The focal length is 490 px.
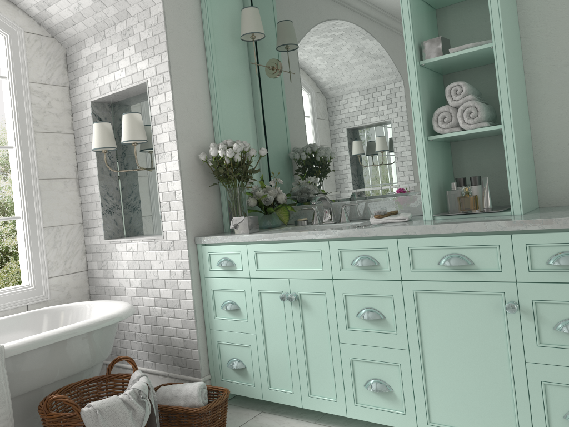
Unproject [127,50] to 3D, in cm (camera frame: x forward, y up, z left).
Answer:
(355, 102, 113)

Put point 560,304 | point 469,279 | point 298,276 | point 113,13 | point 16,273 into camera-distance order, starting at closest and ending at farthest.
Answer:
point 560,304, point 469,279, point 298,276, point 113,13, point 16,273

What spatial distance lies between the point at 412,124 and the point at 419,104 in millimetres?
492

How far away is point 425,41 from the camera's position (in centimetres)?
268

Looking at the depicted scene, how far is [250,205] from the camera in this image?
3.49m

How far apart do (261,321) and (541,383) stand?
5.08ft

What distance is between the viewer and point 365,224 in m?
2.83

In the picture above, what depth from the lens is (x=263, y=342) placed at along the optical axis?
9.96 feet

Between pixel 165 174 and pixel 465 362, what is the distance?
218 centimetres

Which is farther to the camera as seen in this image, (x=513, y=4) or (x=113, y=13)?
(x=113, y=13)

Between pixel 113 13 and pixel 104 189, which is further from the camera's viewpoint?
pixel 104 189

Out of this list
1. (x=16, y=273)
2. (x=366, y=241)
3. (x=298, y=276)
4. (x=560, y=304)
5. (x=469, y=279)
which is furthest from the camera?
(x=16, y=273)

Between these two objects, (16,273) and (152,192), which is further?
(16,273)

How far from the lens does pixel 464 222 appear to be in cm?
233

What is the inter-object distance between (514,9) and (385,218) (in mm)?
1342

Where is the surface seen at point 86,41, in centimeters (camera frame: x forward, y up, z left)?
(384, 118, 155)

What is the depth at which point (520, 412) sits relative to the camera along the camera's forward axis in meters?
2.18

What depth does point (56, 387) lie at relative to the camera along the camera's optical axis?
2.73 metres

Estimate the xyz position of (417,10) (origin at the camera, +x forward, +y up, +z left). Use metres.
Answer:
(2.76, 1.02, -0.75)

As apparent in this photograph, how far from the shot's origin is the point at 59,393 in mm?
2540

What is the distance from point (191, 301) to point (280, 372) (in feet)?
2.51

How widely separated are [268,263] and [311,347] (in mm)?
551

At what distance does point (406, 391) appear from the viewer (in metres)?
2.49
